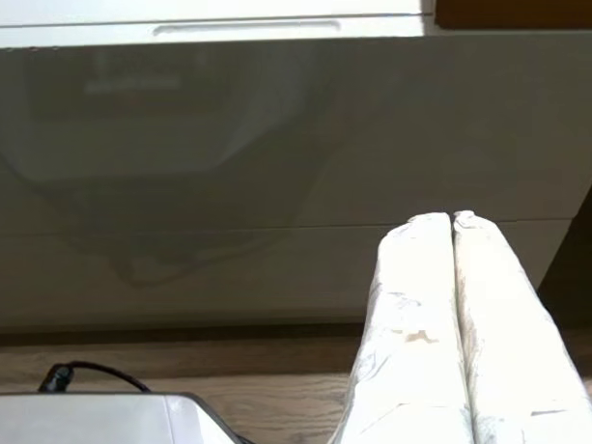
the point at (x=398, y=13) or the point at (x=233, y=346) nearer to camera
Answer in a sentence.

The point at (x=398, y=13) sits closer.

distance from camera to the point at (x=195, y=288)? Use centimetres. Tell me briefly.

77.4 centimeters.

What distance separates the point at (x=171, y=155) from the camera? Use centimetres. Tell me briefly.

Depth: 54.1 centimeters.

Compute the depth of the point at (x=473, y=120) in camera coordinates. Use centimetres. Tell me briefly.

47.7 centimeters from the camera.

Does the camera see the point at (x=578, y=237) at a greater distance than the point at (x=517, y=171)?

Yes

